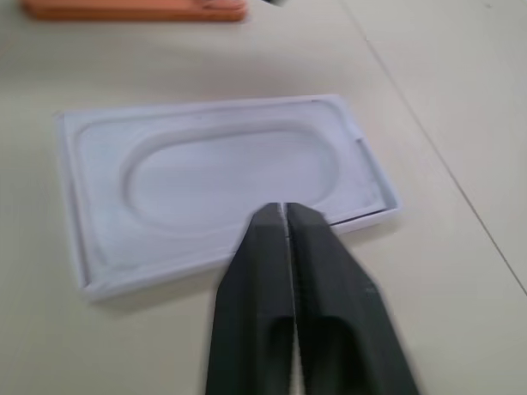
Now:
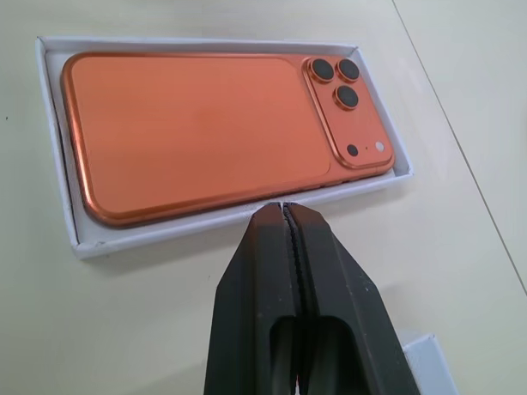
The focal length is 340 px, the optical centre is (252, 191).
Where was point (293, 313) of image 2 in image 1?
on the gripper
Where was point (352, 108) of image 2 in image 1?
moved
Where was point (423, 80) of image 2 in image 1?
[429, 139]
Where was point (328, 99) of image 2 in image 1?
moved
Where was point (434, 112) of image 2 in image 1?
[444, 170]
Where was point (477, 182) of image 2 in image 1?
[500, 237]
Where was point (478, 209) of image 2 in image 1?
[505, 265]
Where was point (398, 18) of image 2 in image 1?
[397, 84]
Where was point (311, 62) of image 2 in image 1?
moved
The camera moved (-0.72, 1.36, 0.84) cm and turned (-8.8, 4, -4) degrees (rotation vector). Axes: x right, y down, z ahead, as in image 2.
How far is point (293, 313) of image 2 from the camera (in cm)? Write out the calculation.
Match in image 1: it moves with the camera, so can't triangulate
Depth ≈ 5.8 cm
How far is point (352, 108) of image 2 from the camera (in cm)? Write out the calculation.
Match in image 1: it moved, so can't triangulate
Depth ≈ 20.8 cm
